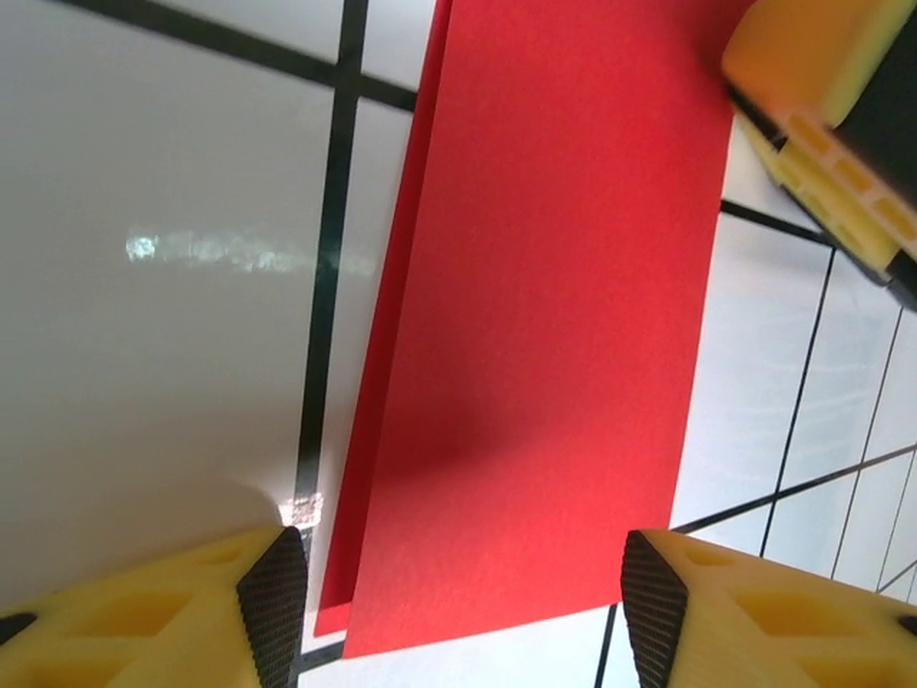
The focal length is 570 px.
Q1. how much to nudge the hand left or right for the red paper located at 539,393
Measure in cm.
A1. 1.7 cm to the right

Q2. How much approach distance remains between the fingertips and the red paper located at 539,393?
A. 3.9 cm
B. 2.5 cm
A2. A

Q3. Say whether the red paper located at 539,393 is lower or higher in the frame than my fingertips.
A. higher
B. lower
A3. A

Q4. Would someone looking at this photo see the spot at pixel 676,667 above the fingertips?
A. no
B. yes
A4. A

